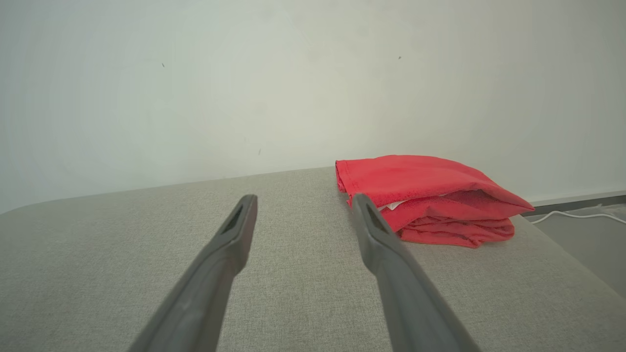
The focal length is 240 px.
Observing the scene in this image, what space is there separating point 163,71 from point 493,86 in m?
0.813

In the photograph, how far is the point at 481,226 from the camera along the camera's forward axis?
0.934 feet

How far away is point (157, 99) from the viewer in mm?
576

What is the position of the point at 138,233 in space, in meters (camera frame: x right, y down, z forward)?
(-0.249, 0.086, 0.342)

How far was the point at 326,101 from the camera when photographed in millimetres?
597

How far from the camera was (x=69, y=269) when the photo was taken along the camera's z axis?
29.3 cm

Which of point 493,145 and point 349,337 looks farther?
point 493,145

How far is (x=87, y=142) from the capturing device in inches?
24.01

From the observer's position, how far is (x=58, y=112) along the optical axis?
1.882 ft

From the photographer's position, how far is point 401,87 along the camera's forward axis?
0.593m

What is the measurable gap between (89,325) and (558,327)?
1.460 feet

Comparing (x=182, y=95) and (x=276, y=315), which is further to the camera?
(x=182, y=95)

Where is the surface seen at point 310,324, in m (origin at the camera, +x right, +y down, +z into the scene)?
(-0.001, 0.139, 0.220)

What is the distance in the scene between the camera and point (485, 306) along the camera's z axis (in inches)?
8.83

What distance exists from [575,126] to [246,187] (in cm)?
93.7

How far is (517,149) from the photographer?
2.260ft

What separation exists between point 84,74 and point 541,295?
89.9 centimetres

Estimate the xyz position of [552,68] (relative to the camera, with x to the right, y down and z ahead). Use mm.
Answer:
(626, -274, 592)

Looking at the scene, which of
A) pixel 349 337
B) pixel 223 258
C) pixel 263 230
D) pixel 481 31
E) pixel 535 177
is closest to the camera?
pixel 223 258

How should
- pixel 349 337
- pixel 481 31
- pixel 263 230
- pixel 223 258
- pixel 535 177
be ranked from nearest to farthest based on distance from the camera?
pixel 223 258, pixel 349 337, pixel 263 230, pixel 481 31, pixel 535 177

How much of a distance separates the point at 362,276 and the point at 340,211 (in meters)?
0.109

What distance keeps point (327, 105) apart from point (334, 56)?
0.111 m

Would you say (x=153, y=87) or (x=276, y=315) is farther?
(x=153, y=87)
